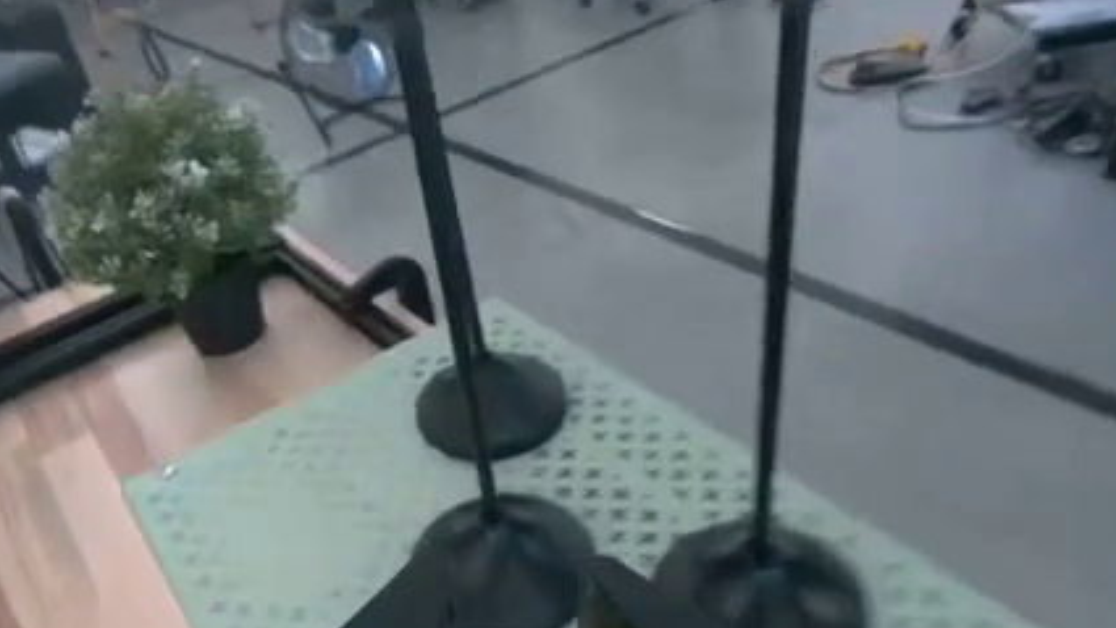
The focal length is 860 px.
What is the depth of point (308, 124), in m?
3.45
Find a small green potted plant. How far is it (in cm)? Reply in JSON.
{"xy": [177, 190], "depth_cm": 58.3}
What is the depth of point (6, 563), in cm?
56.8
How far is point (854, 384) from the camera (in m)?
1.68
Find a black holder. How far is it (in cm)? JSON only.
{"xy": [747, 566], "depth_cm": 27.4}
